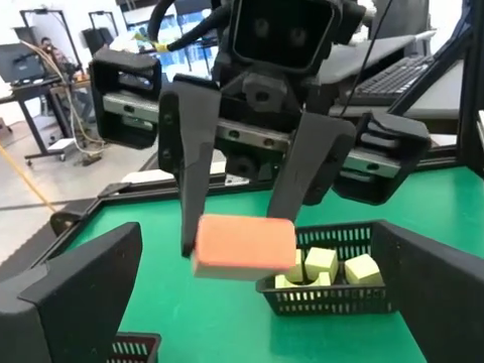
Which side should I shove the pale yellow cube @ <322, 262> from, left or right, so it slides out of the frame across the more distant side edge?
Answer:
right
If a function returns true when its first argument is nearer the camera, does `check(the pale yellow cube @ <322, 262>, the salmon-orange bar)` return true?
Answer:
no
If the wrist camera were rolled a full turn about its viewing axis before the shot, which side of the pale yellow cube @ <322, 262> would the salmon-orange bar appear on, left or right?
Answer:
left
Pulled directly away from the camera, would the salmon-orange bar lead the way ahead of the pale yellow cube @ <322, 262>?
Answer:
no
